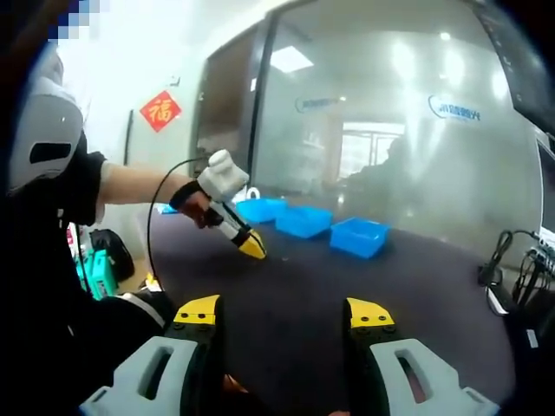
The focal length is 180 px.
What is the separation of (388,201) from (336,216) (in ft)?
0.799

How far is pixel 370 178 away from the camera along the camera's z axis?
0.681 metres

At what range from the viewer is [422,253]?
1.312 ft

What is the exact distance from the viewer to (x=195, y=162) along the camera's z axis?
5.525 feet

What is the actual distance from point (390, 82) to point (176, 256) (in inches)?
36.04

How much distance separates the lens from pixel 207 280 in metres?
0.266

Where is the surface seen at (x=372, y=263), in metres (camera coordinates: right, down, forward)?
(0.183, 0.108, 0.354)

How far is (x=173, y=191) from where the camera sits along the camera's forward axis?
0.918 feet

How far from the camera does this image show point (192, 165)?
5.510ft

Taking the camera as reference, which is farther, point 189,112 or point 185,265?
point 189,112

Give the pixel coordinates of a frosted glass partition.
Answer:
[391,130]

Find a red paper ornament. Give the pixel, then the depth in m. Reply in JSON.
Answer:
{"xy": [160, 110], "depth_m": 1.259}

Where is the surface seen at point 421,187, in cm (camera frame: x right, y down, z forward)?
(50.3, -9.8, 55.2)

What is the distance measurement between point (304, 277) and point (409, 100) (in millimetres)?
730

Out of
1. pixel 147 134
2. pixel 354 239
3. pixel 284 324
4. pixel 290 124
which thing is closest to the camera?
pixel 284 324

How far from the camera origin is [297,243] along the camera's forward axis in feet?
1.484

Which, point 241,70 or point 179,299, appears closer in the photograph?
point 179,299

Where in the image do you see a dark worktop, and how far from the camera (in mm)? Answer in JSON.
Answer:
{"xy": [417, 285], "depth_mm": 258}

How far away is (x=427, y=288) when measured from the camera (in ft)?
0.806

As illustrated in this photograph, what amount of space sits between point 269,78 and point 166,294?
1.205 metres
